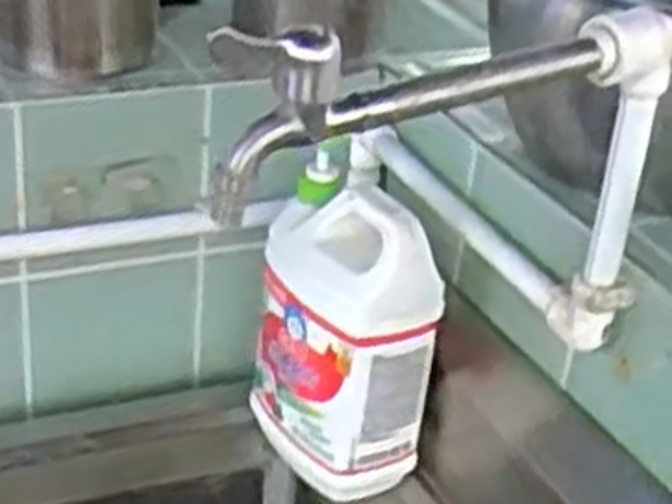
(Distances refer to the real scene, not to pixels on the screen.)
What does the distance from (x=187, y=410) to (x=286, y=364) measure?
132 millimetres

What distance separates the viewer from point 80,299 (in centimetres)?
101.7

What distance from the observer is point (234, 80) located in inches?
37.62

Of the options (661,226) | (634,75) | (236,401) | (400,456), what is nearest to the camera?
(634,75)

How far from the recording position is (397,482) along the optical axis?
3.207ft

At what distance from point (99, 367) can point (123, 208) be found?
5.74 inches

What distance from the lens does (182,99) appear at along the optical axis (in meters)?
0.938

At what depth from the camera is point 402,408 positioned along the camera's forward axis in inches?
36.79

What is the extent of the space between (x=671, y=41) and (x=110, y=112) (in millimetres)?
410

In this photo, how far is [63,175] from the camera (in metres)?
0.956

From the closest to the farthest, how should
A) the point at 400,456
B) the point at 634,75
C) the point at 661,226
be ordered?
the point at 634,75 → the point at 661,226 → the point at 400,456

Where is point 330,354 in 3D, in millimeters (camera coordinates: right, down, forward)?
(-4, 72, 912)

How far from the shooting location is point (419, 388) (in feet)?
3.056

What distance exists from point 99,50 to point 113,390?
29.6cm

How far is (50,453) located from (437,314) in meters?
0.319

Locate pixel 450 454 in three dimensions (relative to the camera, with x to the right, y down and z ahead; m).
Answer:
(0.086, 0.153, 0.987)

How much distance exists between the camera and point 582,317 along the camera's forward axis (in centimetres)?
79.4

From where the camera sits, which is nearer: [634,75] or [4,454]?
[634,75]

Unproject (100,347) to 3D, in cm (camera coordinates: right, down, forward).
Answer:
(-18.9, 7.7, 104.7)

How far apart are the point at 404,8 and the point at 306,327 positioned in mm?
315

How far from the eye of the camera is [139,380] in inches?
42.01

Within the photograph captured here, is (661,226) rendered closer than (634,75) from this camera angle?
No
